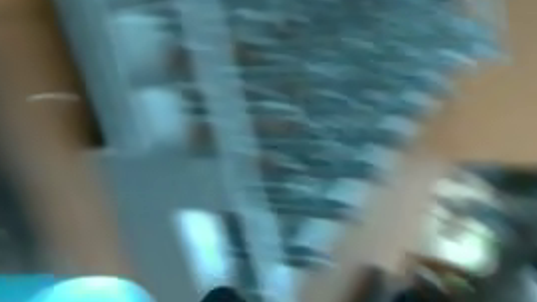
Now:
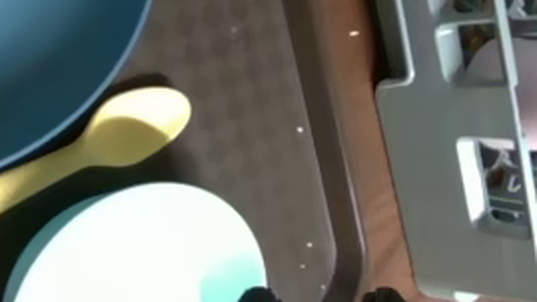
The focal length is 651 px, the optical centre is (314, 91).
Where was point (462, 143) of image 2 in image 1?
[188, 215]
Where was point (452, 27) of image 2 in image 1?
[162, 89]
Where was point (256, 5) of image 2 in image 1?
out of view
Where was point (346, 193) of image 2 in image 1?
hidden
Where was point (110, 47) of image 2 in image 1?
out of view
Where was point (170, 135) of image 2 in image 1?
out of view
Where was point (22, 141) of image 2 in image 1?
out of view
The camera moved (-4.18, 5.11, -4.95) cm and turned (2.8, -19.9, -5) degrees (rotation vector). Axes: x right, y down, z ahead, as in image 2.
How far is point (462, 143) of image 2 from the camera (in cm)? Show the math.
Same point in image 1: (188, 215)
Lens distortion: small
Corrected for the turn = (188, 215) rotated by (-2.8, 19.9, 5) degrees = (404, 246)
Parallax in y = 246 - 143 = 103 px
Pixels from centre = 246 - 91 = 155 px
Depth = (focal length · move down - pixels from centre · move ahead) / parallax = (651 · 5.11 - 155 · (-4.95)) / 103 = (3326.61 - (-767.25)) / 103 = 4093.86 / 103 = 39.7 cm
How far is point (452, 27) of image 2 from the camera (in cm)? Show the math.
Same point in image 1: (162, 89)
Lens distortion: small
Corrected for the turn = (162, 89) rotated by (-2.8, 19.9, 5) degrees = (390, 118)
Parallax in y = 118 - 27 = 91 px
Pixels from centre = 118 - 91 = 27 px
Depth = (focal length · move down - pixels from centre · move ahead) / parallax = (651 · 5.11 - 27 · (-4.95)) / 91 = (3326.61 - (-133.65)) / 91 = 3460.26 / 91 = 38.0 cm
